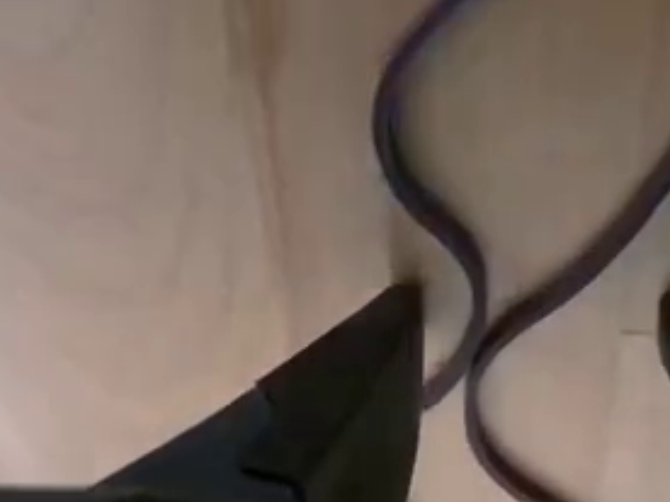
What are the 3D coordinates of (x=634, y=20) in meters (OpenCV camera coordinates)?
(0.027, -0.021, 0.066)

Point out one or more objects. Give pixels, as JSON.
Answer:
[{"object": "dark rubber band", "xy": [581, 161]}]

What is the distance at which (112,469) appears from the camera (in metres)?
0.131

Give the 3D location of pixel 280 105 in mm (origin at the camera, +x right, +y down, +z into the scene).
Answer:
(-5, -15, 81)

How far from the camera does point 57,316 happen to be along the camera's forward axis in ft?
0.358

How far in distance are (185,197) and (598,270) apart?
4.7 centimetres

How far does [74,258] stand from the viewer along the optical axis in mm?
101

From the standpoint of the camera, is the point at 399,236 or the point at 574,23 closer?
the point at 574,23

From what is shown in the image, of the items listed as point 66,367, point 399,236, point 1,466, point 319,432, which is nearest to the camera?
point 319,432

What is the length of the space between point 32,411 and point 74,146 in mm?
50

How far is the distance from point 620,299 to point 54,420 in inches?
3.27

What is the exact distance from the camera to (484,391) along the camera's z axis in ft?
0.342

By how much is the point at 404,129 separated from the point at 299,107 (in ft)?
0.035

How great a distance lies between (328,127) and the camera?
0.081 metres

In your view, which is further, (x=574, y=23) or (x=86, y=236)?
(x=86, y=236)

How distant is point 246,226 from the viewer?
0.093m

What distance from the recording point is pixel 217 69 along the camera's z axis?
0.261 feet

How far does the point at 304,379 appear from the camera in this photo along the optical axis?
77 mm
